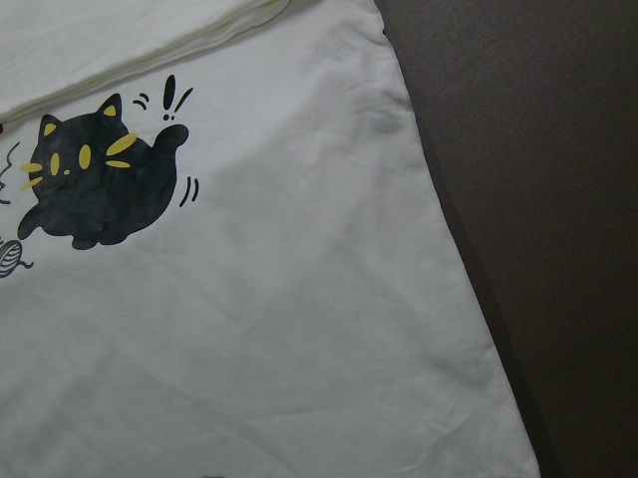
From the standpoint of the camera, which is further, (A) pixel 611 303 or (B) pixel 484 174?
(B) pixel 484 174

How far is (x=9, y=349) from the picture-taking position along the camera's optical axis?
339mm

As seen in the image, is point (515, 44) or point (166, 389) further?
point (166, 389)

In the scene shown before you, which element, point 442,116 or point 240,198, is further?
point 240,198

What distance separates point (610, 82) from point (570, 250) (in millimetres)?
95

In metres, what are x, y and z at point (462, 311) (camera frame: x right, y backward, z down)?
(0.076, -0.248, 0.040)

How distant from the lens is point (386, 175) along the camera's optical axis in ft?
0.910

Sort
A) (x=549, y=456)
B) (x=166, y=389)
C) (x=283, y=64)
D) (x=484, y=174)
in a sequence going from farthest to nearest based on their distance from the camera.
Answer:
1. (x=283, y=64)
2. (x=166, y=389)
3. (x=484, y=174)
4. (x=549, y=456)

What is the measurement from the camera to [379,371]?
257 millimetres

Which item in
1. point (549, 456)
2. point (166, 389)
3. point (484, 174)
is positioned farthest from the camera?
point (166, 389)

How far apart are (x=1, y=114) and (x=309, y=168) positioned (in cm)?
27.9

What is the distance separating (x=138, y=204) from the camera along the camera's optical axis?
327 millimetres

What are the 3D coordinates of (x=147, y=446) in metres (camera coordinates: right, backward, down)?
(-0.109, -0.290, 0.132)

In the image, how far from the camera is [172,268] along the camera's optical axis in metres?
0.309

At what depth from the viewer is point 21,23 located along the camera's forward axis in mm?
402

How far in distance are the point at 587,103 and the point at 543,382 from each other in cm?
15.1

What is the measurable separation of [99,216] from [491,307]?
0.273 metres

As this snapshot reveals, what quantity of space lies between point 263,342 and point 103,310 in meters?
0.123

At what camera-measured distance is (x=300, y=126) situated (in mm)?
302

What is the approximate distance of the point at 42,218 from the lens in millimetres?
352

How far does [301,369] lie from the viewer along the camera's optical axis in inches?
10.69

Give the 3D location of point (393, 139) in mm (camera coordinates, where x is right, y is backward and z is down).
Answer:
(44, -280, -59)

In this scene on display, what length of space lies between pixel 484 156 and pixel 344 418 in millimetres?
168
